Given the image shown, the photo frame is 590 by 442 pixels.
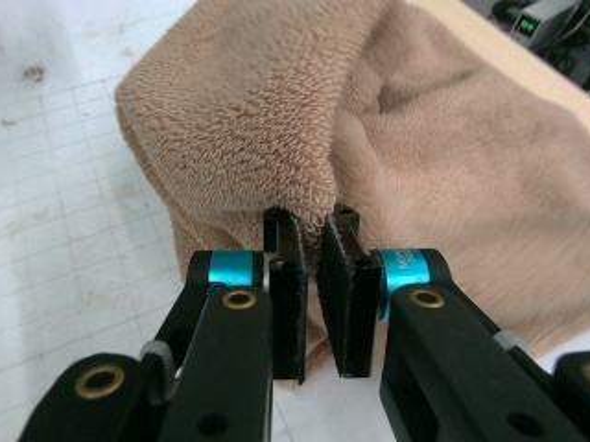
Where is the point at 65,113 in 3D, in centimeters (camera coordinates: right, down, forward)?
(-16.4, -7.7, 27.3)

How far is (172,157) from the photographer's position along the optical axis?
13.7 centimetres

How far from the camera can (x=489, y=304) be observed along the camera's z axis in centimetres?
18.9

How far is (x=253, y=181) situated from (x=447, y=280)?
0.196 ft

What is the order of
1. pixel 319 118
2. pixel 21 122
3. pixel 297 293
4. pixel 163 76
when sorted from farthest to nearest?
pixel 21 122 > pixel 163 76 > pixel 319 118 > pixel 297 293

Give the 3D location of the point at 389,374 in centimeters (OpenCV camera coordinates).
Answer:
(1.8, 2.9, 7.7)

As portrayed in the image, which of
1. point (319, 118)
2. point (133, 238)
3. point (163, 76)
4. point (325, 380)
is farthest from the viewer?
point (133, 238)

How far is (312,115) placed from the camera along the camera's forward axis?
0.377 feet

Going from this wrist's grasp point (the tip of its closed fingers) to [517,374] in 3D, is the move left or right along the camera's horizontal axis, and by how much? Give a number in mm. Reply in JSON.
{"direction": "right", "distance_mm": 29}

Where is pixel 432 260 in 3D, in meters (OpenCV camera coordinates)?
(0.028, 0.008, 0.084)

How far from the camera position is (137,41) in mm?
327

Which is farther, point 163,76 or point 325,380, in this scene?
point 325,380

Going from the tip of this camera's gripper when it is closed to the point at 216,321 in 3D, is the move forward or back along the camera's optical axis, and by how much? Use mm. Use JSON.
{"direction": "back", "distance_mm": 49}

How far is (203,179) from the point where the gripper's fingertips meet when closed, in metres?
0.042

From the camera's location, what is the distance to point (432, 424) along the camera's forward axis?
66 mm

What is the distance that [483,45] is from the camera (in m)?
0.370

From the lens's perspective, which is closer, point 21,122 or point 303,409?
point 303,409

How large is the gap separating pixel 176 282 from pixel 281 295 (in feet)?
0.462

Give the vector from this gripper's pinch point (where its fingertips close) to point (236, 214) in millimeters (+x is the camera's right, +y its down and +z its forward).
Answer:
(-21, -9, 26)

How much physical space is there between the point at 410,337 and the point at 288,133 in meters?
0.067

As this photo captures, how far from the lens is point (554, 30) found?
4.326 feet

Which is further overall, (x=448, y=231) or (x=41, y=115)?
(x=41, y=115)

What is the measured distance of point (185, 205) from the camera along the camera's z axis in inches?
6.05

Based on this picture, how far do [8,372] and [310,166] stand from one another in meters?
0.175

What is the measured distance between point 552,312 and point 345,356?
0.150 metres

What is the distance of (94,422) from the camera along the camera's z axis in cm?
4.8

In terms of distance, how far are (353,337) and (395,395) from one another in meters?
0.013
